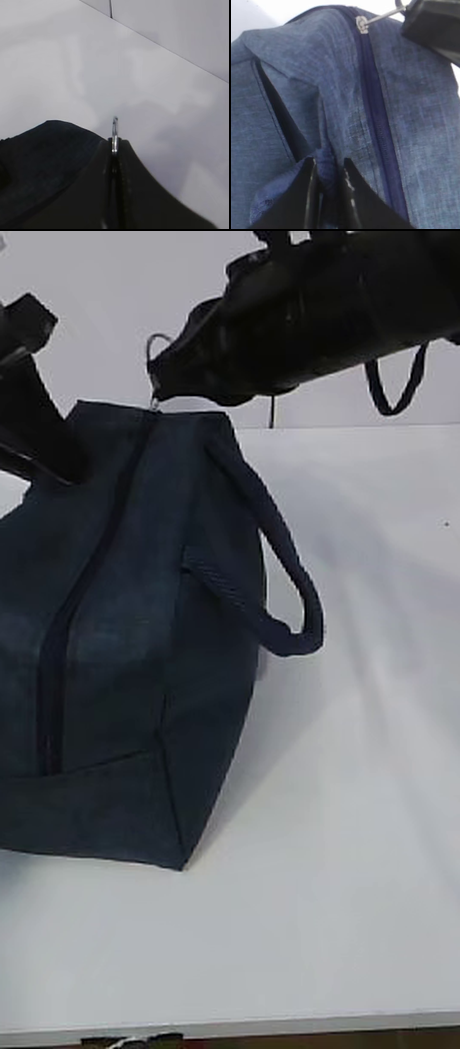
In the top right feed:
Measured along the approach axis, the fingertips are short of the slider at (x=362, y=23) by 4 centimeters.
With respect to the fingers, the slider at (x=362, y=23) is located on the right.
The end-effector-frame vertical offset from the gripper line to the slider at (x=362, y=23) comes out to 7 centimeters up.
